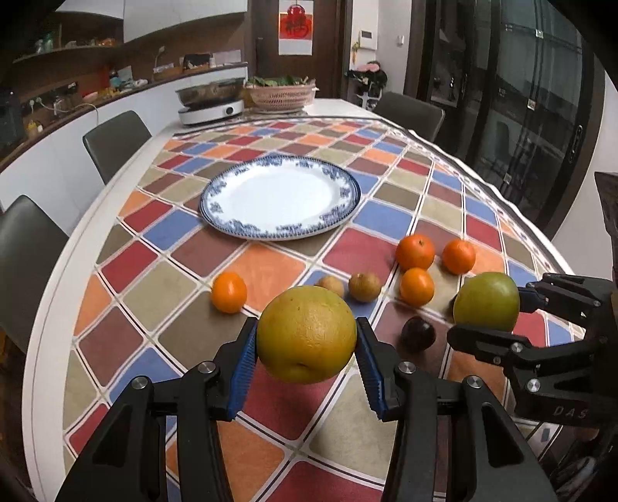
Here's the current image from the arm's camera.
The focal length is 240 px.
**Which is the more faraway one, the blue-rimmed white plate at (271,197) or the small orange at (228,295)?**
blue-rimmed white plate

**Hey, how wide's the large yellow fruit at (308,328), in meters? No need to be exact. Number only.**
0.04

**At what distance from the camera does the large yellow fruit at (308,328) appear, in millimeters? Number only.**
94

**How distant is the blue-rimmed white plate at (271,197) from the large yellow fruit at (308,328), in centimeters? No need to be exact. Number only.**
25

